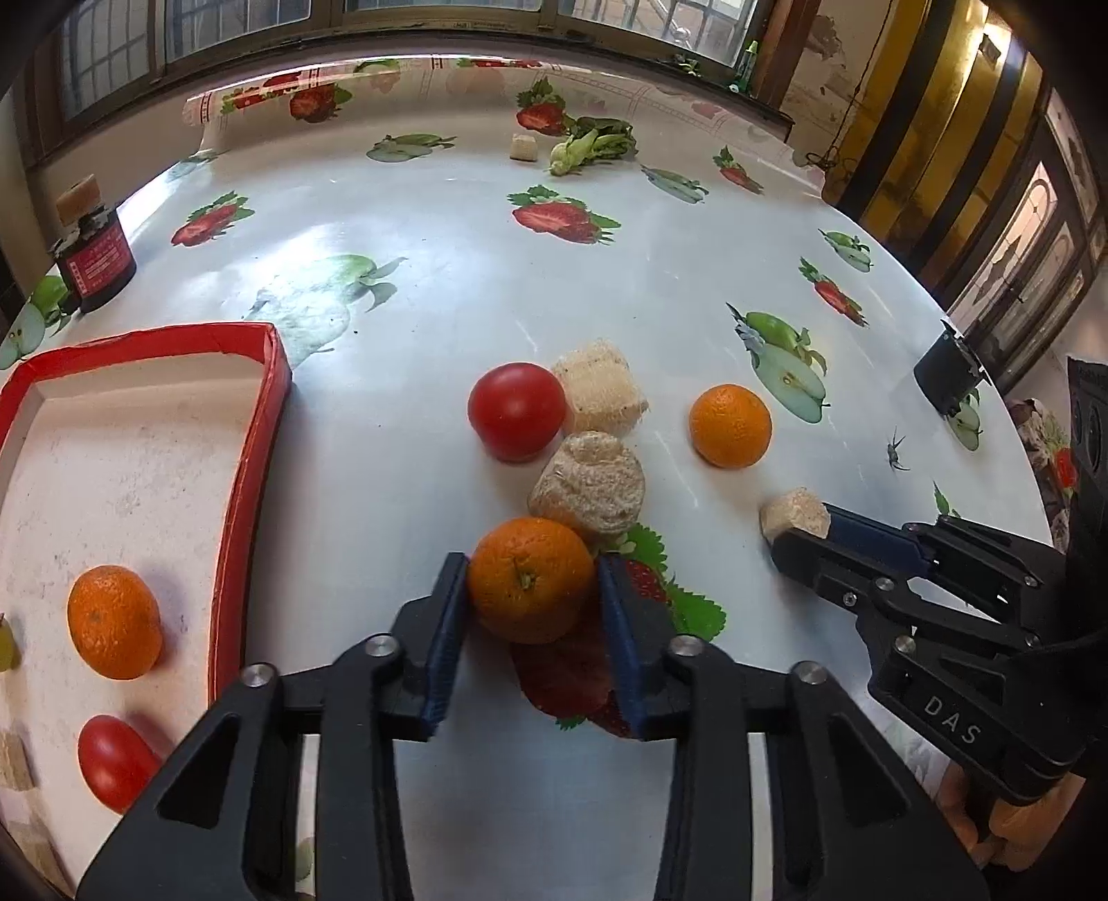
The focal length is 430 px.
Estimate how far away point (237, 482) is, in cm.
10.0
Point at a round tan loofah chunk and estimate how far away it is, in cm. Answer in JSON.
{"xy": [590, 489], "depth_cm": 12.2}
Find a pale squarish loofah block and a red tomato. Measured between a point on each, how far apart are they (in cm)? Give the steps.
Pale squarish loofah block: at (600, 388), depth ≈ 14.5 cm
Red tomato: at (517, 410), depth ≈ 13.5 cm
Offset across the image ≈ 2.9 cm
Depth offset = 14.5 - 13.5 = 1.0 cm
Straight-line distance = √(offset across the image² + depth offset²) = √(2.9² + 1.0²) = 3.1 cm
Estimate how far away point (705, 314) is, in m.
0.227
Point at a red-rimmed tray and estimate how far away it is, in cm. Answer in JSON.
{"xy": [251, 445], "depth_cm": 10.7}
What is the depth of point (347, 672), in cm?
6.8
